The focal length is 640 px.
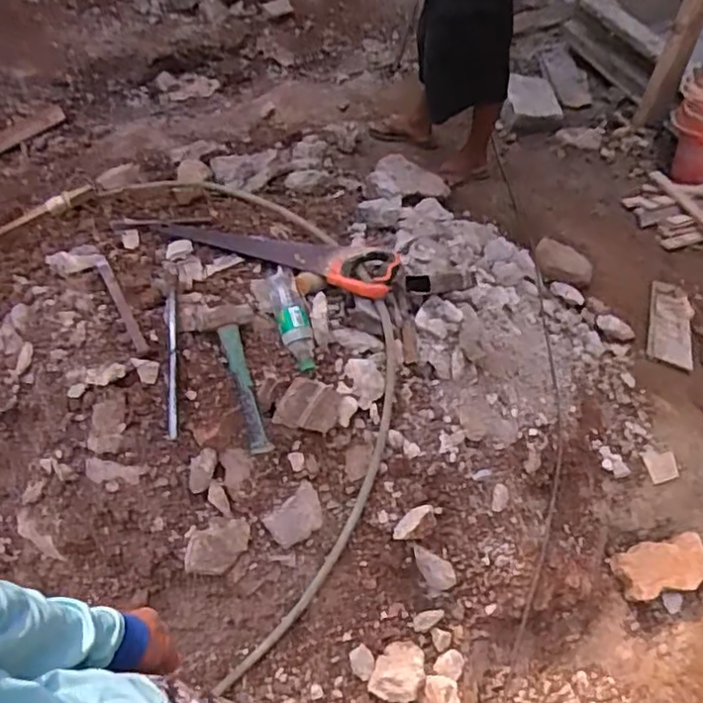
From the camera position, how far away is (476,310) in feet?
4.78

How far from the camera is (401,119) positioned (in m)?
2.36

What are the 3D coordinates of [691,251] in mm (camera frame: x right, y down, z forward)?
(1068, -310, 2043)

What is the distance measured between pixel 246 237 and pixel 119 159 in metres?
1.15

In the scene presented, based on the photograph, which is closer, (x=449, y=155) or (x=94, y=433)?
(x=94, y=433)

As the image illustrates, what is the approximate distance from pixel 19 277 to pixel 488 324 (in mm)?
1002

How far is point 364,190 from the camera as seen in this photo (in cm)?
198.3

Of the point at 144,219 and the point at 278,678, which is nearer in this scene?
the point at 278,678

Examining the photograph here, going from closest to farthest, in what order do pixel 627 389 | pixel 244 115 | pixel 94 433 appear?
pixel 94 433, pixel 627 389, pixel 244 115

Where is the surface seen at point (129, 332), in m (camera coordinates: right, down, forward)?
(-0.410, -0.033, 1.170)

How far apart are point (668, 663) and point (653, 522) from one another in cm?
31.6

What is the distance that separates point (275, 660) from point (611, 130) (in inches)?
81.65

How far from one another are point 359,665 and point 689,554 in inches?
30.92

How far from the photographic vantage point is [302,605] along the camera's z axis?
1.23 meters

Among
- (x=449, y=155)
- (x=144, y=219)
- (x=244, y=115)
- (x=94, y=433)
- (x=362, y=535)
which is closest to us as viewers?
(x=94, y=433)

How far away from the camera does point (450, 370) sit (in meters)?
1.34

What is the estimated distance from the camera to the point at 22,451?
3.856 feet

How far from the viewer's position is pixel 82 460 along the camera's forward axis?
3.692ft

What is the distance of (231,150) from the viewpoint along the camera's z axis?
7.514ft

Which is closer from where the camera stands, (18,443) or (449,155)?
(18,443)

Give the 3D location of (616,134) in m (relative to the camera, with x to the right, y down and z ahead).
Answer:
(0.929, -0.757, 2.314)

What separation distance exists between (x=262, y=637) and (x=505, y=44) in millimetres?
1576

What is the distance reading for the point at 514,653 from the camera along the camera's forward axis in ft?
4.35
